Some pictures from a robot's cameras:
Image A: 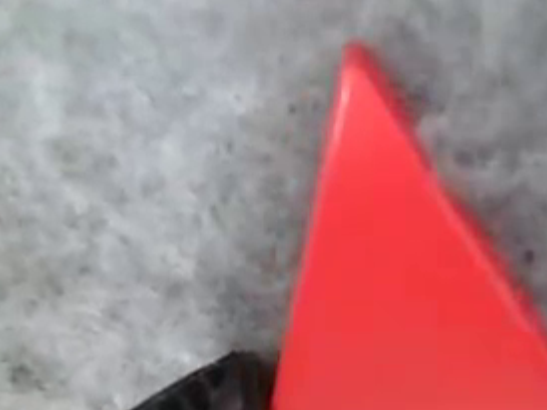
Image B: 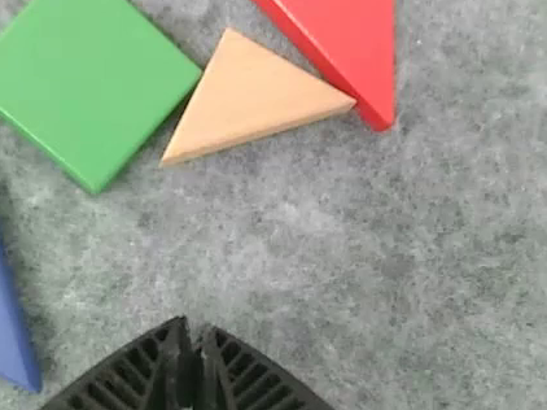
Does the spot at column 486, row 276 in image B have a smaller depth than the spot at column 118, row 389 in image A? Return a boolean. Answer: false
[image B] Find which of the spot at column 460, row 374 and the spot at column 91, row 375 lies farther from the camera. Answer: spot at column 460, row 374
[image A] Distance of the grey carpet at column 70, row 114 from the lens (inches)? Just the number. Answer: 3.9
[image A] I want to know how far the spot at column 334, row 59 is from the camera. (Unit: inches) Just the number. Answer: 3.7
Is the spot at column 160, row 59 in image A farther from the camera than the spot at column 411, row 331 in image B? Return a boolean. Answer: false
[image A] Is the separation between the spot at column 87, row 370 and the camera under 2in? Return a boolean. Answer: false
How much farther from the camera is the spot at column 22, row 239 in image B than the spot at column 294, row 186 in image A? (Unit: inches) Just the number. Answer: 0.9
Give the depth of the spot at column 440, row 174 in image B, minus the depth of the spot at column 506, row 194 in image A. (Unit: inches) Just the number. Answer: 2.0
